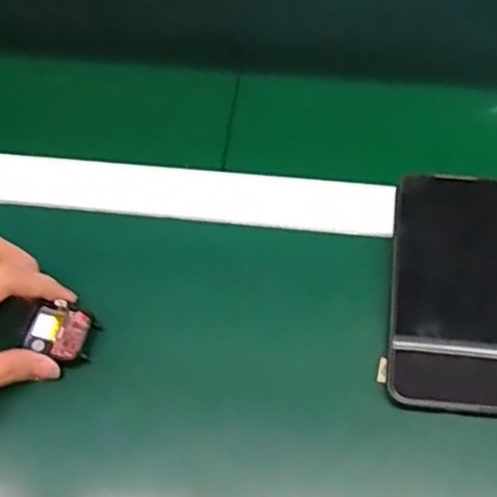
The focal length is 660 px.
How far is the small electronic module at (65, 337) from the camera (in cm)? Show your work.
Endpoints: (25, 330), (89, 359)
Actual size ≈ 4.5 cm
Size in pixels = √((89 - 25)² + (359 - 330)²) = 70 px
Depth = focal length · actual size / size in pixels = 660 · 4.5 / 70 = 42.4 cm
